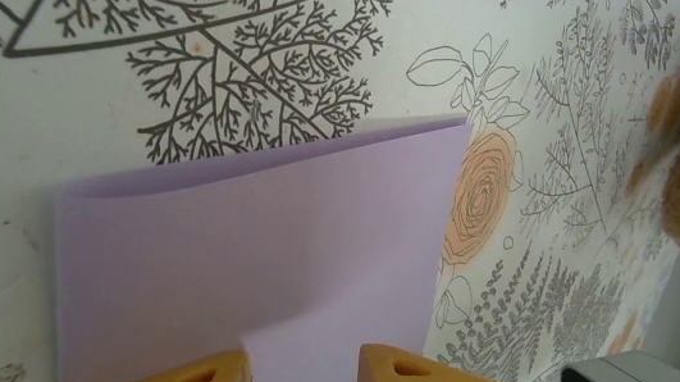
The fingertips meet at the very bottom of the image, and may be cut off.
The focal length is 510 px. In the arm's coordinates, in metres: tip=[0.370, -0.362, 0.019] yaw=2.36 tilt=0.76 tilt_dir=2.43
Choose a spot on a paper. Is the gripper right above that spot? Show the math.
Paper: at (261, 236)
Where the gripper would land: (277, 352)
Error right in the picture ≈ -0.002 m
Error up in the picture ≈ 0.028 m
Picture right, in the arm's axes = (cos(yaw), sin(yaw)) = (cos(2.36), sin(2.36)) = (-0.710, 0.704)
Picture up, in the arm's axes = (-sin(yaw), cos(yaw)) = (-0.704, -0.710)
Move = error right · picture right + error up · picture up = -0.002 · (-0.710, 0.704) + 0.028 · (-0.704, -0.710) = (-0.018, -0.021) m
Goal = tip + move = (0.370, -0.362) + (-0.018, -0.021) = (0.352, -0.383) m
Length of the move = √((-0.018)² + (-0.021)²) = 0.028 m
Lined up (within 0.02 m)? 0.028 ≥ 0.02, so no
